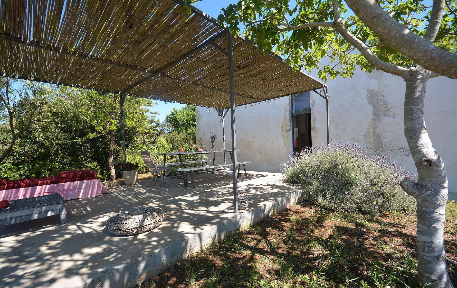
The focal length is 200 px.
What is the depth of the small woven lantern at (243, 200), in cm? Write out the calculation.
Edge pixels: (242, 190), (243, 210)
Physical size ≈ 30.9 cm
Apparent size = √((243 - 242)² + (210 - 190)²) = 20 px
Depth = focal length · physical size / apparent size = 200 · 30.9 / 20 = 309.0 cm
